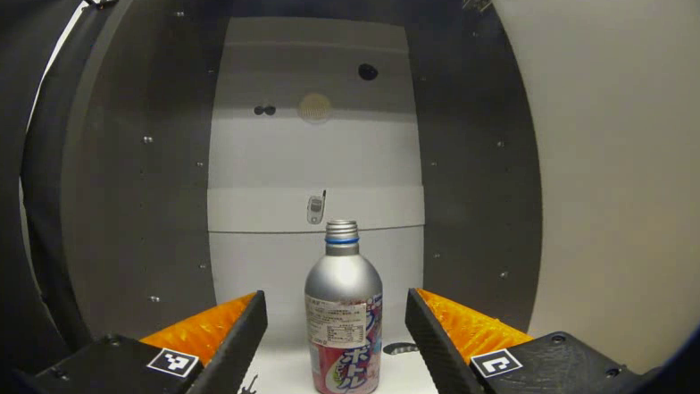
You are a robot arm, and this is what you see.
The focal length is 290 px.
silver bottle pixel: <344, 317>
